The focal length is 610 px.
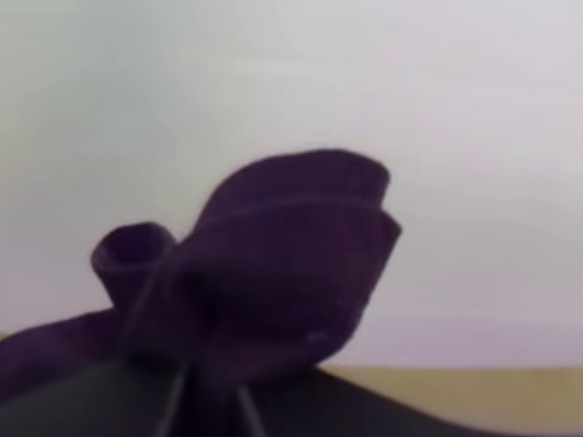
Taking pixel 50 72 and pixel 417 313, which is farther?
pixel 417 313

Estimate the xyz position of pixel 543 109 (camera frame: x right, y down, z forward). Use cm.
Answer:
(24.8, -10.2, 55.0)

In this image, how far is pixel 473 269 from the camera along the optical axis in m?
0.69

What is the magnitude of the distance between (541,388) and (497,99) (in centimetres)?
30.2

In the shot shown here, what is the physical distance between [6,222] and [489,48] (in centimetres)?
54.2

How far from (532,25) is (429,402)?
1.200 ft

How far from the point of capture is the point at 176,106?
21.46 inches

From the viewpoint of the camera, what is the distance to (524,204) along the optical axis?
2.050 feet

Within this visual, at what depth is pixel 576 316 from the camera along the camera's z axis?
2.443ft

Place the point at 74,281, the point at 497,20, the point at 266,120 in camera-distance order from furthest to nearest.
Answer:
1. the point at 74,281
2. the point at 266,120
3. the point at 497,20

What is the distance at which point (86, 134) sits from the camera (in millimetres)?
561

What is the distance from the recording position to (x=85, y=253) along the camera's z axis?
2.182 ft

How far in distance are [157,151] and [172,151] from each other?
0.02 m

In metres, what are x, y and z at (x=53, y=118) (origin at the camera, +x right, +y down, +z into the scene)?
(-0.229, -0.097, 0.550)

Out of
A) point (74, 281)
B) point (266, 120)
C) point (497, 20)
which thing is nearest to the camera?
point (497, 20)

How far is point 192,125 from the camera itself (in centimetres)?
55.8

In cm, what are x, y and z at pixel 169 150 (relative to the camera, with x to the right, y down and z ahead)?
(-11.8, -6.6, 57.6)

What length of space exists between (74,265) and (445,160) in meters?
0.43

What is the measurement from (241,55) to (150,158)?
145 millimetres

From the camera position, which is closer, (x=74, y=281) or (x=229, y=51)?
(x=229, y=51)

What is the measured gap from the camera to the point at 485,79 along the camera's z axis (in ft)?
1.74

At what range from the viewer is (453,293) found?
711mm
